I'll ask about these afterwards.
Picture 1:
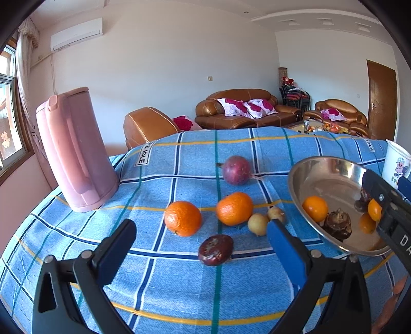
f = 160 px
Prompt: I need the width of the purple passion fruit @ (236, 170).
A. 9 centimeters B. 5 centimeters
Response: B

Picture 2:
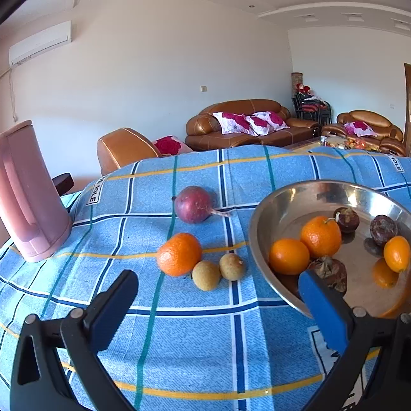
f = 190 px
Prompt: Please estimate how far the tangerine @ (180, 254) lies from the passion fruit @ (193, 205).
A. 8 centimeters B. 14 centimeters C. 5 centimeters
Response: A

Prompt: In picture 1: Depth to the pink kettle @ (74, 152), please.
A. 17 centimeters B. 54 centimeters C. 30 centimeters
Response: A

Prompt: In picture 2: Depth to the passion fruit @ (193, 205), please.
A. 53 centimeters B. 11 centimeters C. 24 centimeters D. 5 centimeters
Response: C

